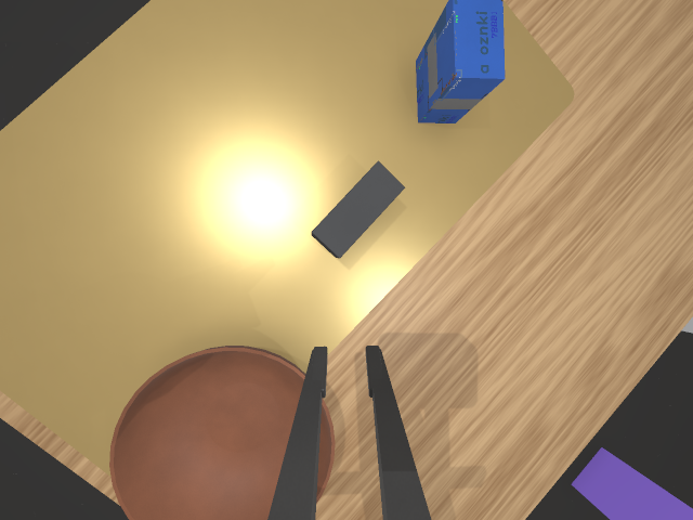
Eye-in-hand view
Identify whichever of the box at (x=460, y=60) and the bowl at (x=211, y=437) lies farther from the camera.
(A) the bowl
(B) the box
A
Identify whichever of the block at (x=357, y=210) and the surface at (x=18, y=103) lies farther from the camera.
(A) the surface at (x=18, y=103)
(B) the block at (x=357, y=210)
A
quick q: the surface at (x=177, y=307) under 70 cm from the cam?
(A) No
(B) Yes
B
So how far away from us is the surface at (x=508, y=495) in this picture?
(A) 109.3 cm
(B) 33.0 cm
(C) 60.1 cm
B
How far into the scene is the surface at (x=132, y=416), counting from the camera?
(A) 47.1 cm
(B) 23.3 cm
B
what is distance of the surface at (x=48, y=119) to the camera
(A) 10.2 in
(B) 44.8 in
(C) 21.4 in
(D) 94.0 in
A
